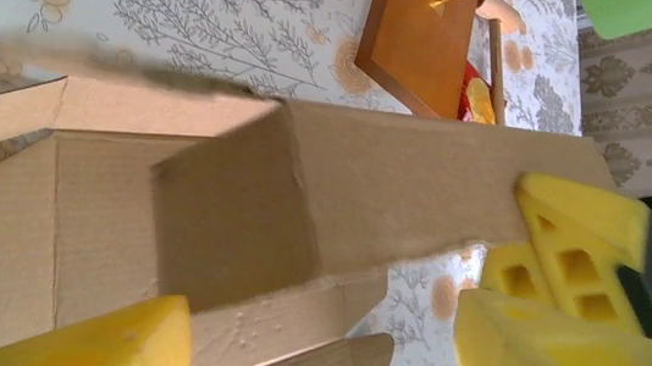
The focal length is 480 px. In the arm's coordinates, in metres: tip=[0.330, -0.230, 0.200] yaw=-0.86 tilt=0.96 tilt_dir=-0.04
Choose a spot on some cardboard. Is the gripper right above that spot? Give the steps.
Cardboard: pixel (324, 189)
Going straight down, the gripper lands at: (59, 272)
Error right in the image: about -0.005 m (measured parallel to the ground, though from here the point appears right of the landing spot)
Error up in the image: about 0.024 m
Image right, in the arm's axes = (cos(yaw), sin(yaw)) = (cos(-0.86), sin(-0.86)) = (0.652, -0.758)
Image up, in the arm's axes = (-sin(yaw), cos(yaw)) = (0.758, 0.652)
Move = error right * image right + error up * image up = -0.005 * (0.652, -0.758) + 0.024 * (0.758, 0.652) = (0.015, 0.019) m
New position = tip + move = (0.330, -0.230) + (0.015, 0.019) = (0.345, -0.211) m
Distance to move = sqrt(0.015^2 + 0.019^2) = 0.024 m
Lined up (within 0.02 m)? 0.024 >= 0.02, so no
